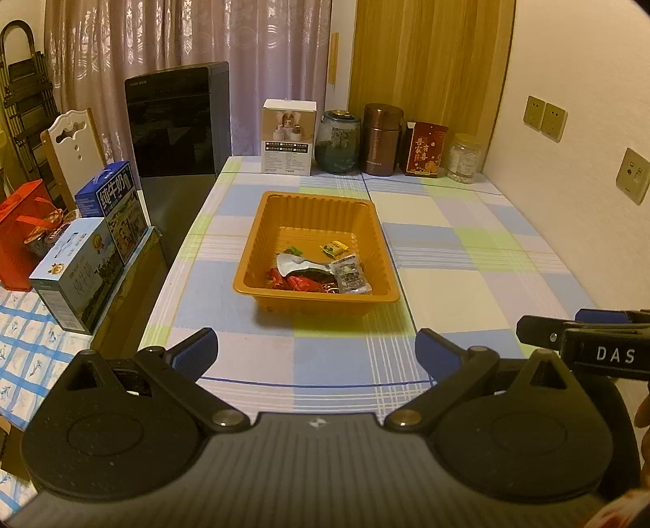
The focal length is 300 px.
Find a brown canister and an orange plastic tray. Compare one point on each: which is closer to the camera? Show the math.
Brown canister: at (382, 120), depth ≈ 73.9 cm
Orange plastic tray: at (305, 222), depth ≈ 59.4 cm
Comparison: 59.4 < 73.9
Answer: orange plastic tray
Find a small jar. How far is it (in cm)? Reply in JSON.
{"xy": [466, 147], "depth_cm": 79.0}
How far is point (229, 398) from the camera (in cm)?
32.1
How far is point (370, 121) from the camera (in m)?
0.757
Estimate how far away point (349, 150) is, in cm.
78.2
